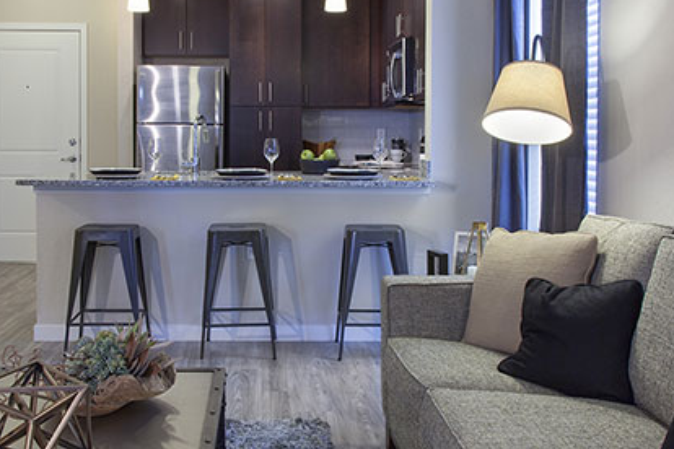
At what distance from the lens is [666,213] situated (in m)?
2.98

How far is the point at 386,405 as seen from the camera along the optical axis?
3101 mm

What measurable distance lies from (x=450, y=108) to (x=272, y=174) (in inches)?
43.6

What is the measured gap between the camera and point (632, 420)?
7.12ft

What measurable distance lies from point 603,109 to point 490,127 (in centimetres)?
53

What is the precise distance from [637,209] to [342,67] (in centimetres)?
446

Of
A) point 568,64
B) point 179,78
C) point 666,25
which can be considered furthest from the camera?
point 179,78

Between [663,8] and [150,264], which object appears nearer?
[663,8]

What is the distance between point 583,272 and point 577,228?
773mm

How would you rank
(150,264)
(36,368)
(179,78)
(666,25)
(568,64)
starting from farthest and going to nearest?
(179,78), (150,264), (568,64), (666,25), (36,368)

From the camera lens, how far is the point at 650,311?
2.35 meters

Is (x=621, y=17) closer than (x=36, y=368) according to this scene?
No

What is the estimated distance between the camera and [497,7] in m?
4.52

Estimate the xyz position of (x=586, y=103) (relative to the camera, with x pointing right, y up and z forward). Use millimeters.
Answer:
(1001, 486, 3465)

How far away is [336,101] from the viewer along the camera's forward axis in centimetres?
737

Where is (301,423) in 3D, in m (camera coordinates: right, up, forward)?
(-0.14, -0.79, 3.41)

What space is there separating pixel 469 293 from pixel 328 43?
4.65m

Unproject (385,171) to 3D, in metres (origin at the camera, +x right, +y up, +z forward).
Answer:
(0.32, 0.35, 5.76)

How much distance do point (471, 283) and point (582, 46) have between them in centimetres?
111

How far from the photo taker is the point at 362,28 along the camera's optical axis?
7.35 meters

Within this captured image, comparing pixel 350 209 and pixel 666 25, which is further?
pixel 350 209

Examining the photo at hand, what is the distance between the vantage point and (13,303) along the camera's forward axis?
592 cm

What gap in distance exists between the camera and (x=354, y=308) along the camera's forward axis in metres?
5.00
